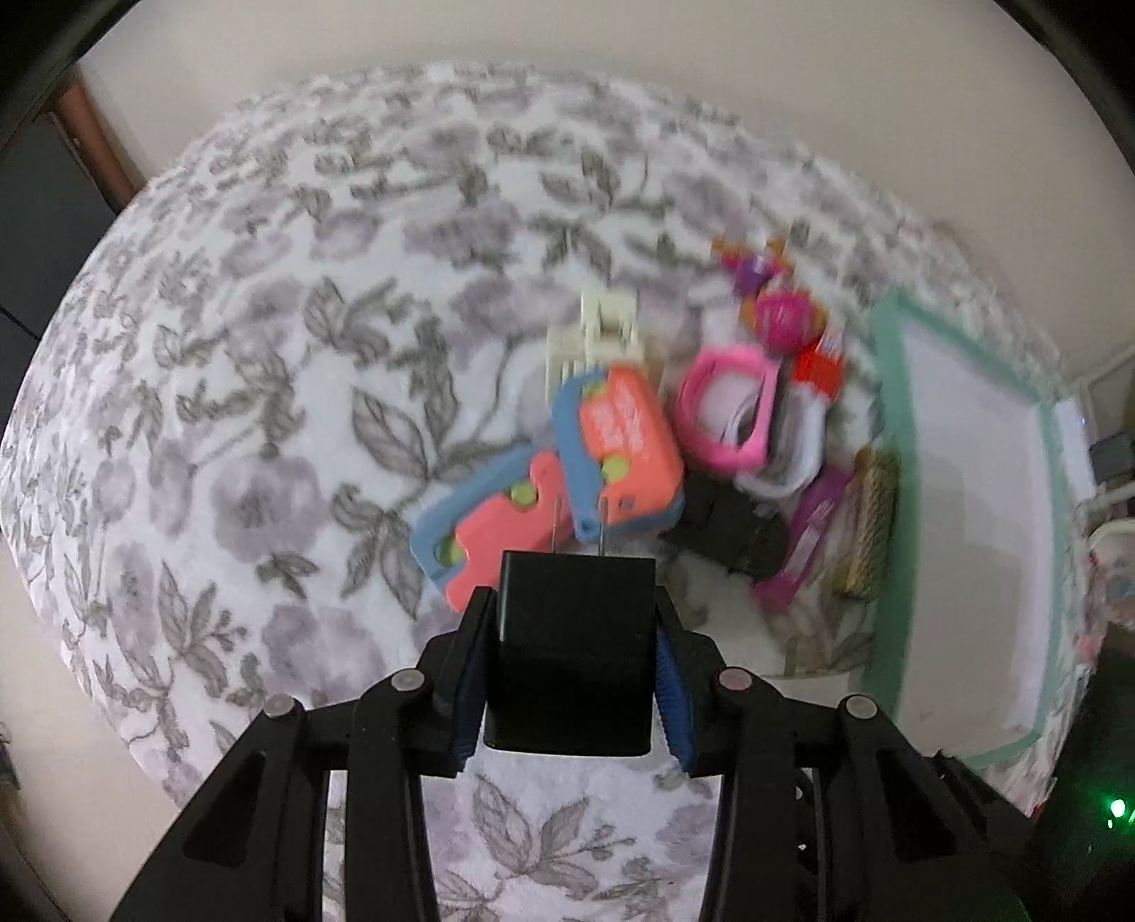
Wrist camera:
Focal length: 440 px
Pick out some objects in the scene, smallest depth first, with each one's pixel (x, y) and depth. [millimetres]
black plastic part: [572, 674]; 92 mm
orange and blue toy: [620, 459]; 154 mm
black plastic part: [720, 523]; 170 mm
pink plastic ring: [751, 456]; 170 mm
orange and blue toy: [518, 500]; 173 mm
gold cylindrical object: [860, 574]; 176 mm
pink toy figure: [786, 322]; 184 mm
white plastic toy: [797, 451]; 185 mm
purple plastic clip: [811, 522]; 186 mm

